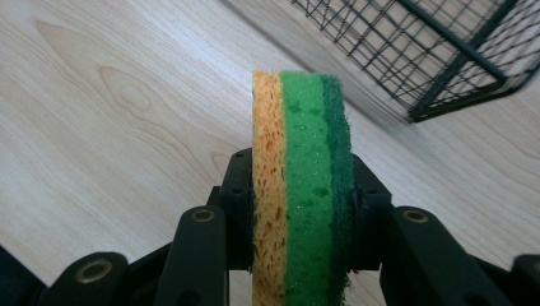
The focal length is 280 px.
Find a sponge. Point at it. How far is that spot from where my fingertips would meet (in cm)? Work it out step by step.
Where the fingertips would meet: pixel (291, 168), depth ≈ 11.2 cm
Sponge: pixel (302, 160), depth ≈ 7.6 cm
Forward = object depth - fingertip depth = 7.6 - 11.2 = -3.6 cm
Right of the fingertips ≈ 0.0 cm
Down from the fingertips ≈ -0.5 cm
Straight-line distance = √(forward² + right² + down²) = √((-3.6)² + 0.0² + (-0.5)²) = 3.6 cm
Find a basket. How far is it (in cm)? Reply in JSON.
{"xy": [456, 66], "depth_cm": 18.0}
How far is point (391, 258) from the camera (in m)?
0.069
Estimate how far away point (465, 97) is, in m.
0.126
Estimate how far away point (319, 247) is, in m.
0.073
